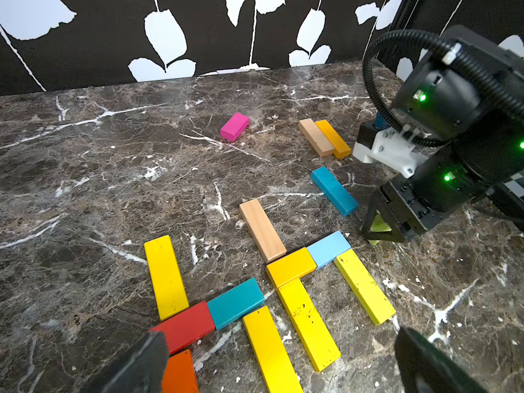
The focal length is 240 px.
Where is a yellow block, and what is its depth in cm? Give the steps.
Position in the image: (284, 388)
Endpoints: (260, 366), (287, 355)
Size in the image = √((287 - 260)² + (366 - 355)²) = 29 px
Real size ≈ 2.9 cm
Depth = focal length · real size / size in the image = 240 · 2.9 / 29 = 24.0 cm
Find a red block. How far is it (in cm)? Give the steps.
Position in the image: (190, 324)
Endpoints: (176, 314), (192, 342)
Size in the image = √((192 - 176)² + (342 - 314)²) = 32 px
Real size ≈ 3.2 cm
Depth = focal length · real size / size in the image = 240 · 3.2 / 32 = 24.0 cm
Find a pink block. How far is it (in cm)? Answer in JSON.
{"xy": [237, 124], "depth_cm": 44.3}
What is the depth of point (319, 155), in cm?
44.7
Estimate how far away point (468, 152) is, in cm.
20.6
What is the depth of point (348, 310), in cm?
29.7
